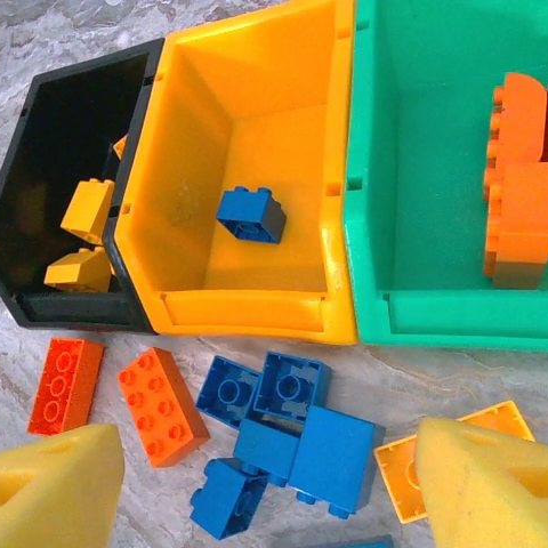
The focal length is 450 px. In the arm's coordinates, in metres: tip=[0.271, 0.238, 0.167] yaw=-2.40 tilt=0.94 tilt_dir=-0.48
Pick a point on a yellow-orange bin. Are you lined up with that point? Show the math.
Yellow-orange bin: pixel (248, 107)
Going straight down, the gripper lands at: (390, 456)
Offset right in the picture ≈ -0.068 m
Offset up in the picture ≈ 0.232 m
Picture right, in the arm's axes = (cos(yaw), sin(yaw)) = (cos(-2.40), sin(-2.40)) = (-0.737, -0.675)
Picture up, in the arm's axes = (-sin(yaw), cos(yaw)) = (0.675, -0.737)
Move = offset right * picture right + offset up * picture up = -0.068 * (-0.737, -0.675) + 0.232 * (0.675, -0.737) = (0.207, -0.125) m
Target = tip + move = (0.271, 0.238) + (0.207, -0.125) = (0.478, 0.113) m
Distance to move = sqrt(0.207^2 + (-0.125)^2) = 0.242 m
Lined up (within 0.02 m)? 0.242 >= 0.02, so no
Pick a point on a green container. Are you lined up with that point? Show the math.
Green container: pixel (430, 57)
Going straight down, the gripper lands at: (390, 456)
Offset right in the picture ≈ 0.054 m
Offset up in the picture ≈ 0.211 m
Picture right, in the arm's axes = (cos(yaw), sin(yaw)) = (cos(-2.40), sin(-2.40)) = (-0.737, -0.675)
Picture up, in the arm's axes = (-sin(yaw), cos(yaw)) = (0.675, -0.737)
Move = offset right * picture right + offset up * picture up = 0.054 * (-0.737, -0.675) + 0.211 * (0.675, -0.737) = (0.103, -0.192) m
Target = tip + move = (0.271, 0.238) + (0.103, -0.192) = (0.374, 0.046) m
Distance to move = sqrt(0.103^2 + (-0.192)^2) = 0.218 m
Lined up (within 0.02 m)? 0.218 >= 0.02, so no
